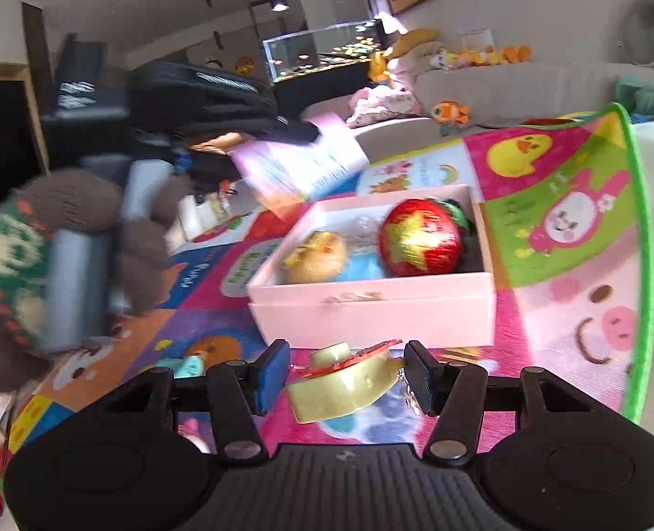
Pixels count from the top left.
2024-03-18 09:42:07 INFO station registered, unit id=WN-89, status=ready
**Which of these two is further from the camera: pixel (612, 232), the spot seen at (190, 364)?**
spot seen at (190, 364)

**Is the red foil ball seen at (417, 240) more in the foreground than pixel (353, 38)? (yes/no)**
yes

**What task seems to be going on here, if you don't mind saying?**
Packing or unpacking small items with grippers

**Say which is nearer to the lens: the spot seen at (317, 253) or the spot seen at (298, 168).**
spot seen at (298, 168)

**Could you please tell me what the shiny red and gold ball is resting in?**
An open pink box

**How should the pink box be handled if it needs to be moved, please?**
Keep it level and lift it gently so that nothing inside rolls out.

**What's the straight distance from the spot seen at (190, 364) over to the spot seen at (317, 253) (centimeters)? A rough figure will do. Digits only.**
17

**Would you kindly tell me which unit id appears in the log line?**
The unit id in the log line is WN-89.

